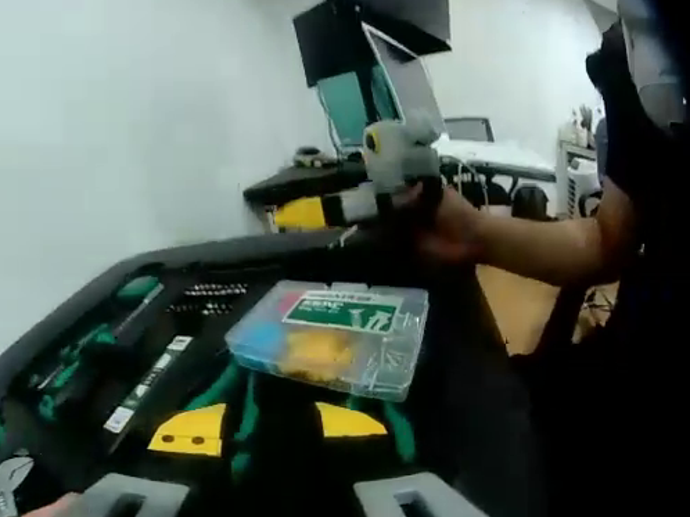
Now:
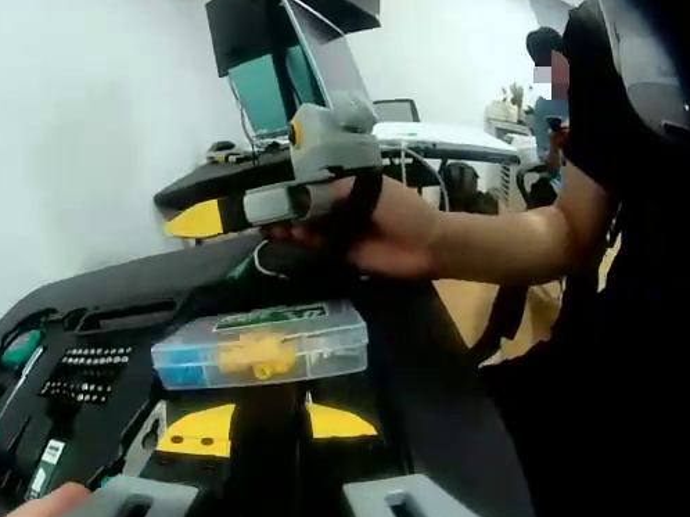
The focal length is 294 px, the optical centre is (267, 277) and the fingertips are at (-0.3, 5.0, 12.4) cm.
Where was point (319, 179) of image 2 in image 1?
[399, 189]
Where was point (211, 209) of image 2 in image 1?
[312, 208]
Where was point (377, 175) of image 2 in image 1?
[437, 183]
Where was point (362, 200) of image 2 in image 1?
[426, 203]
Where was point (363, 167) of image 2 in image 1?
[427, 175]
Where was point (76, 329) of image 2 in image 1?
[194, 274]
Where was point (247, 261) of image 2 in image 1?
[335, 242]
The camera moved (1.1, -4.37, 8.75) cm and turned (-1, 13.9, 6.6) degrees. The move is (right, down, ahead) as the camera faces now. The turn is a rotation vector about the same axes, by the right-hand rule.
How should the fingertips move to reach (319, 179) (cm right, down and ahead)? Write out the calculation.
Same point in image 1: (399, 189)
Lens distortion: too large to triangulate
Estimated depth ≈ 20.2 cm
Right of the camera ≈ 3.8 cm
Down from the camera ≈ -7.1 cm
From the fingertips = (right, down, depth) - fingertips = (3.8, -7.1, 20.2) - (-0.3, 5.0, 12.4) = (4.1, -12.1, 7.8) cm
Is that point where the fingertips would close? no
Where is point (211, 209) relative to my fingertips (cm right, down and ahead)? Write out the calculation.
Same point in image 1: (312, 208)
Lens distortion: too large to triangulate
Estimated depth ≈ 21.2 cm
Right of the camera ≈ -4.2 cm
Down from the camera ≈ -5.0 cm
From the fingertips = (right, down, depth) - fingertips = (-4.2, -5.0, 21.2) - (-0.3, 5.0, 12.4) = (-3.9, -10.0, 8.8) cm
Is that point where the fingertips would close? no
